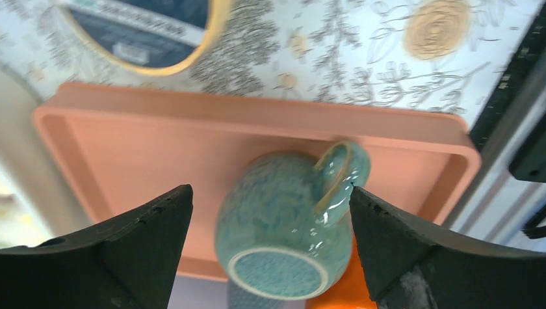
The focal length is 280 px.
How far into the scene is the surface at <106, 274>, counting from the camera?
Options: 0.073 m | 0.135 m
0.073 m
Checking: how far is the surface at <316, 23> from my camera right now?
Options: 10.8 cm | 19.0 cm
19.0 cm
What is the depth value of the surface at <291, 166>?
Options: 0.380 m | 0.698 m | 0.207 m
0.207 m
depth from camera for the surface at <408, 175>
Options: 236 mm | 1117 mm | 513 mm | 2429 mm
236 mm
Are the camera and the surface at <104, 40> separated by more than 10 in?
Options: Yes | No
No
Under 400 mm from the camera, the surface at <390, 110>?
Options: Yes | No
Yes
